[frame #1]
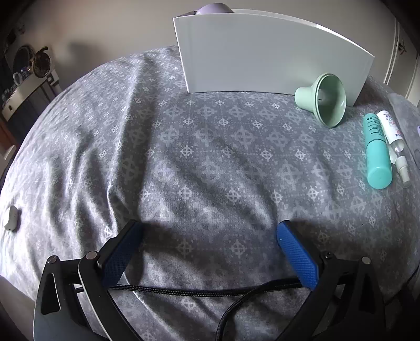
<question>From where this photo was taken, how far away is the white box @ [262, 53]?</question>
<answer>about 13.5 cm</answer>
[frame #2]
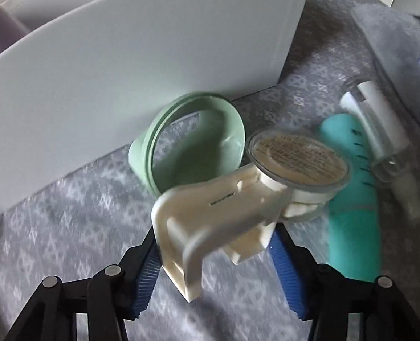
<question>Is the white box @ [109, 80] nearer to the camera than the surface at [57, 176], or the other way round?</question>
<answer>the white box @ [109, 80]</answer>
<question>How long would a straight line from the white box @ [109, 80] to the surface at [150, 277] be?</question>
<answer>about 9.6 cm</answer>
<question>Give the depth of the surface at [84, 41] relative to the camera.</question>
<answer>about 7.3 cm</answer>
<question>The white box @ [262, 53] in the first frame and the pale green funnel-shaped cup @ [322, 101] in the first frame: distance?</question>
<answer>about 10.3 cm</answer>
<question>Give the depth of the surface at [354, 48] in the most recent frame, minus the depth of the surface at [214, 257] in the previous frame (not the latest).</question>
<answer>12.9 cm</answer>
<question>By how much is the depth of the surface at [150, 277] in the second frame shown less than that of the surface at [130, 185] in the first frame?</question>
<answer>3.6 cm</answer>
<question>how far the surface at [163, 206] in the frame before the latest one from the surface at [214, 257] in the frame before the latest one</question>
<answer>about 5.1 cm</answer>
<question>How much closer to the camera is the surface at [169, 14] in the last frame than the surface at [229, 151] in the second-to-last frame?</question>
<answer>5.1 cm</answer>
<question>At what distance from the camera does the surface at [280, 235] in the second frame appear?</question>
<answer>about 9.6 cm</answer>
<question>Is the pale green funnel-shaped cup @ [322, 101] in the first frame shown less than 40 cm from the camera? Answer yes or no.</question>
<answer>yes</answer>
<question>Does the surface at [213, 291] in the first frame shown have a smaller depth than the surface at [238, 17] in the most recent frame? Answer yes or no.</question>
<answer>yes</answer>
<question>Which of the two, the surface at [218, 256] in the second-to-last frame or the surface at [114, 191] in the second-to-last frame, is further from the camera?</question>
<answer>the surface at [114, 191] in the second-to-last frame</answer>
